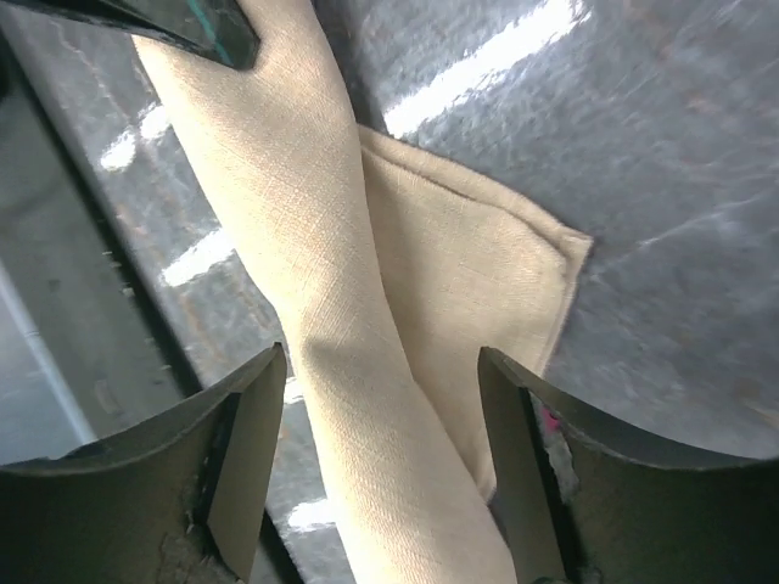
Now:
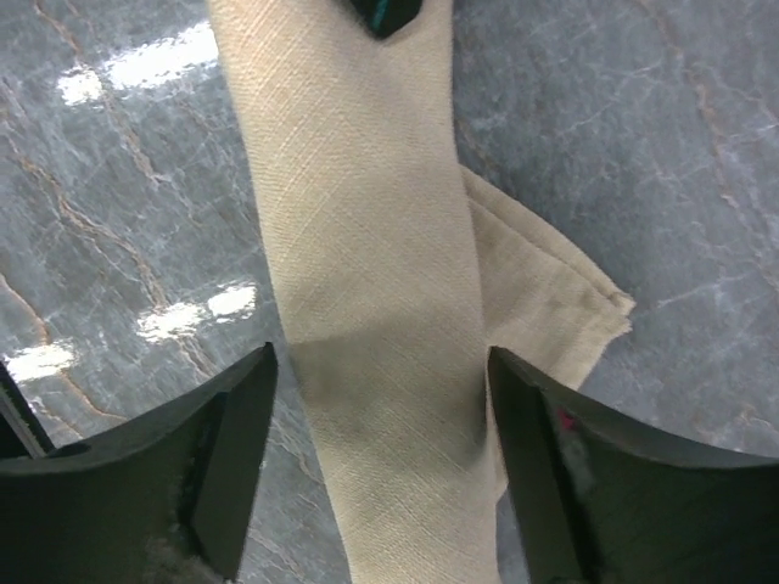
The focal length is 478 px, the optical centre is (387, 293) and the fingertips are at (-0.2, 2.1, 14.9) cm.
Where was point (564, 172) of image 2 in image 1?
[491, 122]
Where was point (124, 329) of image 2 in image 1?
[220, 298]
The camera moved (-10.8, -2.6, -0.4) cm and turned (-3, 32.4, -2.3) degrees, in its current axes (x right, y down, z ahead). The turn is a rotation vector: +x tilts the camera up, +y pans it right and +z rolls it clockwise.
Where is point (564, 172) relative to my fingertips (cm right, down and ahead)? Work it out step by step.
Match in image 1: (491, 122)
Lens distortion: small
Without the rotation = (491, 122) rotated by (3, -32.4, 2.3) degrees = (219, 85)
Shift in x = 219 - 564 = -345 px
Pixels from centre = 219 - 387 = -168 px
Depth = (focal length × move right - pixels from centre × move ahead) / shift = (478 × (-10.8) - (-168) × (-0.4)) / (-345) = (-5162.4 - 67.2) / (-345) = -5229.6 / (-345) = 15.2 cm
Right of the camera = (x - centre x) × depth / focal length = (564 - 387) × 15.2 / 478 = 5.6 cm
Down from the camera = (y - centre y) × depth / focal length = (172 - 293) × 15.2 / 478 = -3.8 cm
Offset = (right, down, depth) - fingertips = (5.6, -3.8, 15.2) - (-0.2, 2.1, 14.9) = (5.8, -5.9, 0.3) cm
Between the fingers? no
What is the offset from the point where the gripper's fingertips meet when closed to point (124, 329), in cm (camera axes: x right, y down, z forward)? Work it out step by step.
Match in image 1: (220, 298)
Lens distortion: small
Without the rotation = (220, 298) rotated by (3, -32.4, 2.3) degrees = (-218, 250)
Shift in x = -218 - 124 = -342 px
Pixels from centre = -218 - 387 = -605 px
Depth = (focal length × move right - pixels from centre × move ahead) / shift = (478 × (-10.8) - (-605) × (-0.4)) / (-342) = (-5162.4 - 242) / (-342) = -5404.4 / (-342) = 15.8 cm
Right of the camera = (x - centre x) × depth / focal length = (124 - 387) × 15.8 / 478 = -8.7 cm
Down from the camera = (y - centre y) × depth / focal length = (329 - 293) × 15.8 / 478 = 1.2 cm
Offset = (right, down, depth) - fingertips = (-8.7, 1.2, 15.8) - (-0.2, 2.1, 14.9) = (-8.5, -0.9, 0.9) cm
Between the fingers? no
